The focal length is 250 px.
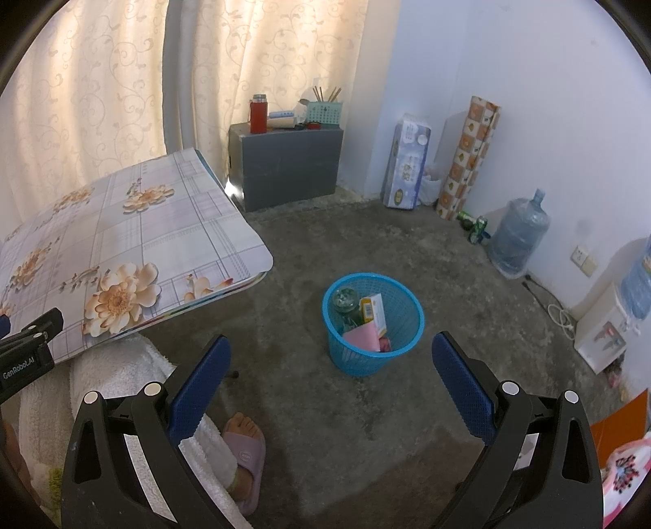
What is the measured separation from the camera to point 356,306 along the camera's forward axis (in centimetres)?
58.5

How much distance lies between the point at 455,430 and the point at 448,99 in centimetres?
166.6

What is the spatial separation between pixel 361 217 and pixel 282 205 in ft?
1.34

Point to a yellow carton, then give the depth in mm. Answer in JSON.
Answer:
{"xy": [374, 309], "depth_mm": 627}

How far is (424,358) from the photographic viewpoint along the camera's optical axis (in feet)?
2.34

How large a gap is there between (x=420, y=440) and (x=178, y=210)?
75.3 centimetres

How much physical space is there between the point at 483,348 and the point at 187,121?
1.53 meters

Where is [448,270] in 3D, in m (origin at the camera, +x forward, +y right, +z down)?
(1.048, 0.521, 0.013)

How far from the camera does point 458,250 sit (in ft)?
3.86

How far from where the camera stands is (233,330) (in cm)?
69.8

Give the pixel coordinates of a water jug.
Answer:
(517, 232)

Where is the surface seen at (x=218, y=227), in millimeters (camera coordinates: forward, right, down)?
(314, -156, -55)

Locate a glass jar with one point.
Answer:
(346, 301)

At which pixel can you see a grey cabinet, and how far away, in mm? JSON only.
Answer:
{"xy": [285, 163], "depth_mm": 1107}

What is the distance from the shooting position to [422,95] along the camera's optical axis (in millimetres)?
1092

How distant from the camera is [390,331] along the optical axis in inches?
26.64

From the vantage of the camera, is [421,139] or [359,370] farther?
[421,139]

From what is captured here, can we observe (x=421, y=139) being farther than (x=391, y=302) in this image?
Yes

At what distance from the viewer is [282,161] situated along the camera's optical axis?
108.8 centimetres

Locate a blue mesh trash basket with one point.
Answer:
(401, 350)

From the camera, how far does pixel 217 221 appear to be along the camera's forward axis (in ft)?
1.07

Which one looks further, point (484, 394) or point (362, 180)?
point (362, 180)
